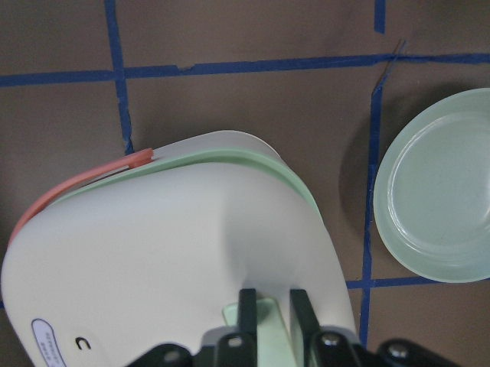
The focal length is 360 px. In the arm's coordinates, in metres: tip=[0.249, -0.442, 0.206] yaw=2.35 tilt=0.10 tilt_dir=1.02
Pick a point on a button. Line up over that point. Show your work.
Button: at (268, 328)
Spot straight below the gripper: (268, 289)
Offset right in the picture: about -0.004 m
Offset up in the picture: about 0.014 m (measured in the arm's xy plane; from this camera angle, the point appears below the landing spot)
Picture right, in the arm's axes = (cos(yaw), sin(yaw)) = (cos(2.35), sin(2.35)) = (-0.703, 0.711)
Picture up, in the arm's axes = (-sin(yaw), cos(yaw)) = (-0.711, -0.703)
Move = offset right * picture right + offset up * picture up = -0.004 * (-0.703, 0.711) + 0.014 * (-0.711, -0.703) = (-0.007, -0.013) m
Goal = tip + move = (0.249, -0.442) + (-0.007, -0.013) = (0.242, -0.455) m
Length of the move = sqrt((-0.007)^2 + (-0.013)^2) = 0.015 m
Lined up to begin with (within 0.02 m)? 0.015 < 0.02, so yes
